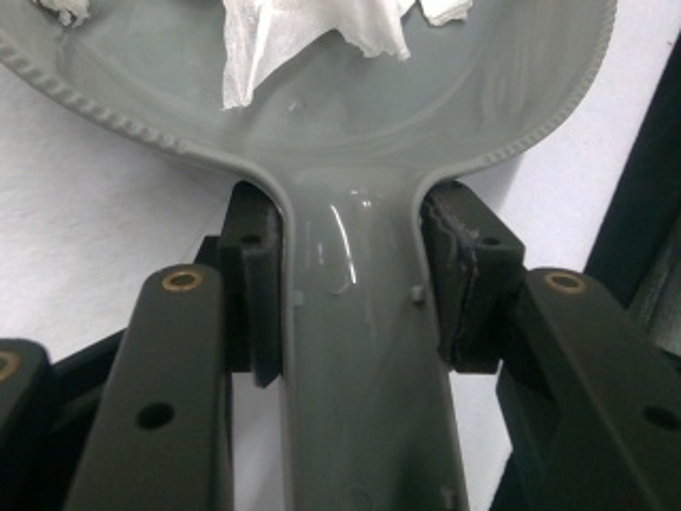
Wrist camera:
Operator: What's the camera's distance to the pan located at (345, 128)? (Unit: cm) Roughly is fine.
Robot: 12 cm
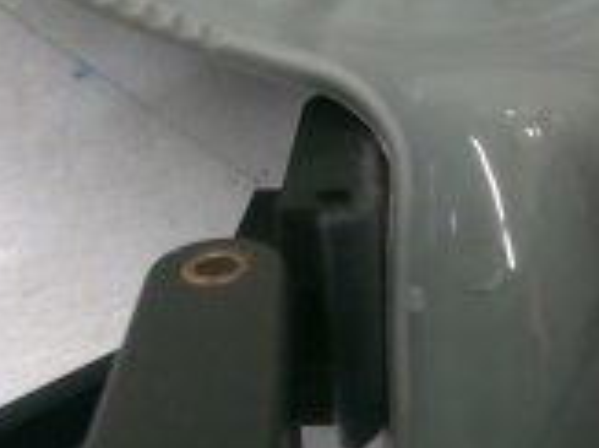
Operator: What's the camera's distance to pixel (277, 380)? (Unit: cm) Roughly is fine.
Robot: 6 cm
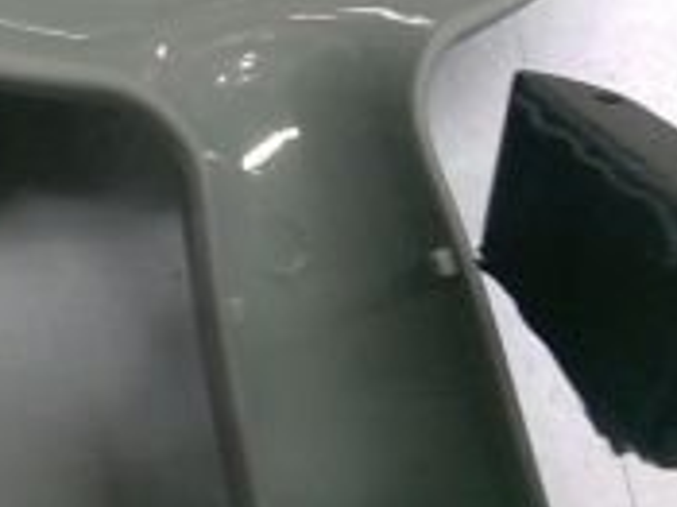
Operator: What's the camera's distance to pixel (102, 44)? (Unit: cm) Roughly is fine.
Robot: 9 cm
